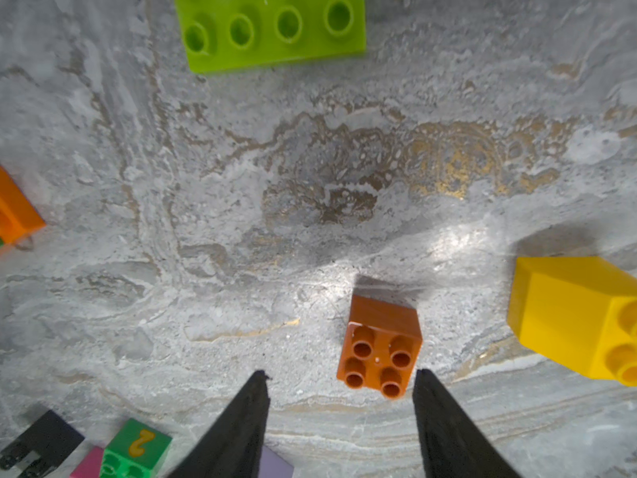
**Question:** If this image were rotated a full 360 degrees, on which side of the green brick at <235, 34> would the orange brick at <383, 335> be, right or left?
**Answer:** right

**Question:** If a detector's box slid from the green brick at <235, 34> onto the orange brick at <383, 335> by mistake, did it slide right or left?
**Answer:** right

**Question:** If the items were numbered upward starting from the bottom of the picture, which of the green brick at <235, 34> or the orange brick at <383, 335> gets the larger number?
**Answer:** the green brick

